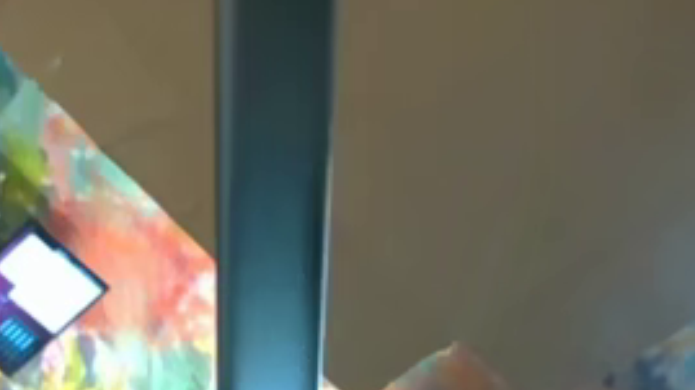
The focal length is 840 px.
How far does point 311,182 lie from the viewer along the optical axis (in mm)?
59

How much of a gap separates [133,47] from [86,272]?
1.856 m

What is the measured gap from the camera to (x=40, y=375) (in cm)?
289.9

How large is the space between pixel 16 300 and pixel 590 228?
2066 mm

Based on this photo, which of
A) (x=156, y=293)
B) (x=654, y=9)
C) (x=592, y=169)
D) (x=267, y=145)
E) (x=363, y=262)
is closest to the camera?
(x=267, y=145)

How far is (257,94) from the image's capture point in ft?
0.182

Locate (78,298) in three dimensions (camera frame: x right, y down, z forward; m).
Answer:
(-0.850, 0.326, 2.602)

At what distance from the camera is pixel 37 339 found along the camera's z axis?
2610 millimetres

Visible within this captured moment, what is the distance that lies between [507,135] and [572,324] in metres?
0.231

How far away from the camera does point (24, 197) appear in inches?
100.92

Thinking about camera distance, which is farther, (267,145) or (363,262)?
(363,262)

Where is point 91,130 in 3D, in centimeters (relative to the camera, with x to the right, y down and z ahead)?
(-29.0, -7.3, 92.4)

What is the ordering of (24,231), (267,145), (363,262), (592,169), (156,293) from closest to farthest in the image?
1. (267,145)
2. (592,169)
3. (363,262)
4. (24,231)
5. (156,293)

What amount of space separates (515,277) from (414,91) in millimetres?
234

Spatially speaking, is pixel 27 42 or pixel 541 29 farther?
pixel 27 42

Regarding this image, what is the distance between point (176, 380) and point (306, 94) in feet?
9.758

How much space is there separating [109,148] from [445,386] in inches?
78.74

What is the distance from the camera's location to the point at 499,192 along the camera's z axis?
2.924ft

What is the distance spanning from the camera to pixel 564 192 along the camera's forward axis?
0.888m

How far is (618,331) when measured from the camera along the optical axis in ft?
3.122

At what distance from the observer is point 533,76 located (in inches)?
33.20

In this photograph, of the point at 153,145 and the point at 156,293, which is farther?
the point at 156,293

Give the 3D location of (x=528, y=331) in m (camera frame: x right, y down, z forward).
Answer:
(0.196, 0.149, 0.953)
